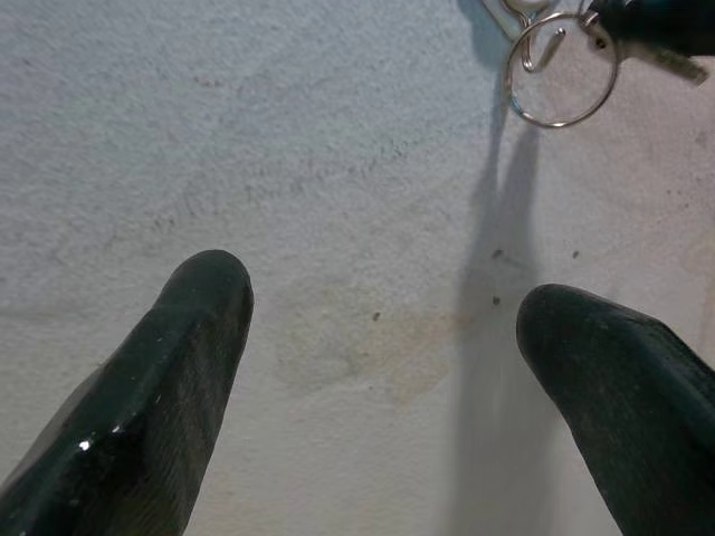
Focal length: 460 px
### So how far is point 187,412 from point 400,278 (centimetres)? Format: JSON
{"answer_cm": 14}

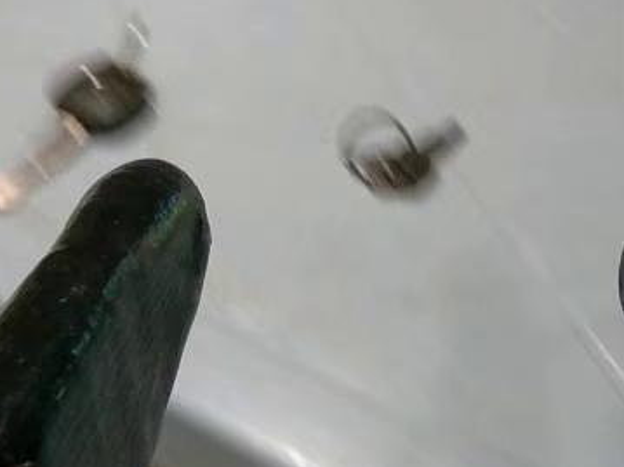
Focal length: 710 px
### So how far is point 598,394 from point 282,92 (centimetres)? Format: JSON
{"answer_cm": 18}

